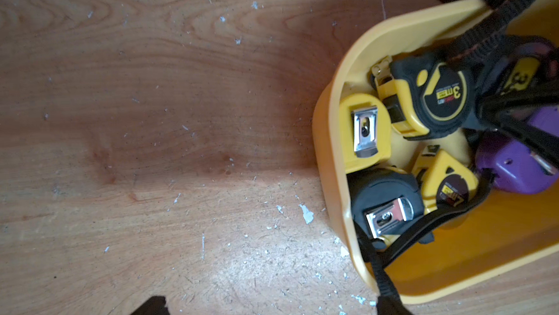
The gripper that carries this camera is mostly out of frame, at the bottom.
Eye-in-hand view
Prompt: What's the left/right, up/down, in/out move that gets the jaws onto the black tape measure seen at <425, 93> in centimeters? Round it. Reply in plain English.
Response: The fingertips will meet the black tape measure seen at <425, 93> after a gripper-frame move of 11 cm to the right, 7 cm up and 10 cm forward.

